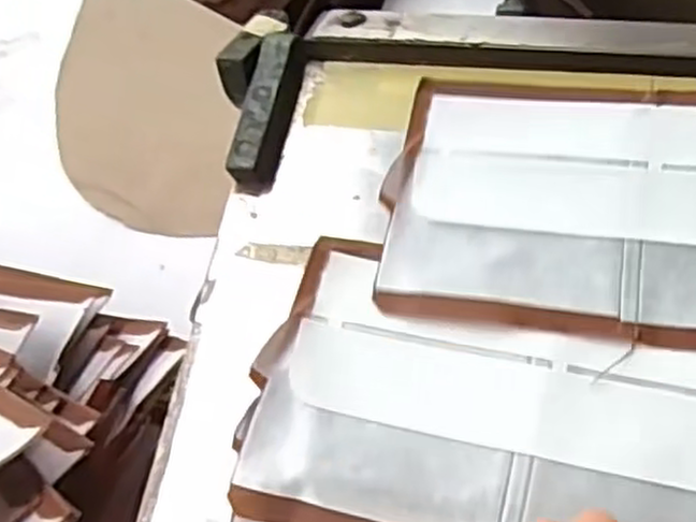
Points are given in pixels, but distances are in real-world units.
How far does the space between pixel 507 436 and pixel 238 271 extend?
0.460 ft

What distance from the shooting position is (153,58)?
0.593 meters

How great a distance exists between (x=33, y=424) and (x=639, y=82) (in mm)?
295

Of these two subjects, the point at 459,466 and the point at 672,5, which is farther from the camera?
the point at 672,5

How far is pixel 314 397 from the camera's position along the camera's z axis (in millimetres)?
325

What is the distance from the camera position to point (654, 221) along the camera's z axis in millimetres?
327

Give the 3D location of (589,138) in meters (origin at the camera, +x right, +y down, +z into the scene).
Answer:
(0.111, -0.057, 0.353)

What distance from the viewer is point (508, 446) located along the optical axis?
0.302 m

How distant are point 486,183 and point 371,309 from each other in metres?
0.078

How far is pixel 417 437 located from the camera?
0.311 metres

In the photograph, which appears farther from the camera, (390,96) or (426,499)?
(390,96)

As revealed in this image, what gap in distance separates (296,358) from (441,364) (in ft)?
0.197

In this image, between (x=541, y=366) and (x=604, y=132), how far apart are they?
4.59 inches

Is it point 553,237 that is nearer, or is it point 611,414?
point 611,414

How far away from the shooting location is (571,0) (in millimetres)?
553

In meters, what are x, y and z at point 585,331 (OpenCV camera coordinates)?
(0.098, 0.029, 0.314)

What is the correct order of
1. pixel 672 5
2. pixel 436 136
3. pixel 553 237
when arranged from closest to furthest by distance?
pixel 553 237, pixel 436 136, pixel 672 5

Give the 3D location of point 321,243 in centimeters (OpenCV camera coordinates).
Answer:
(-1.1, -0.8, 36.0)

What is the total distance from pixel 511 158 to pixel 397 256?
0.231 ft

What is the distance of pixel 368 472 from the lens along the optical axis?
30.9 centimetres

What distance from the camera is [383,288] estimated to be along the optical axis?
343 mm

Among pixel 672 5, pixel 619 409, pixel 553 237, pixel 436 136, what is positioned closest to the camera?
pixel 619 409

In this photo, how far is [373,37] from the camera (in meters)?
0.390
